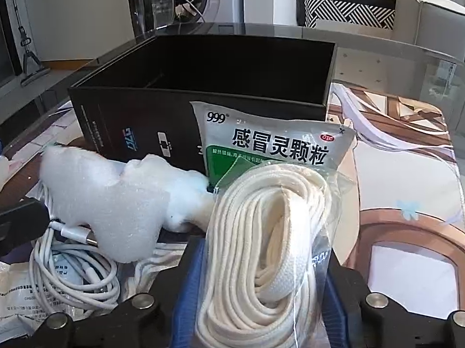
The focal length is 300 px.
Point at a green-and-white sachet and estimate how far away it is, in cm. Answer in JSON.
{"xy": [274, 146], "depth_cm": 14.9}
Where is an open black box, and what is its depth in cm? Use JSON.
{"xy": [206, 78], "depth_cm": 27.3}
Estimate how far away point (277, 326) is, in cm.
8.9
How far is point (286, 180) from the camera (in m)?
0.124
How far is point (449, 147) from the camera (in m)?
0.236
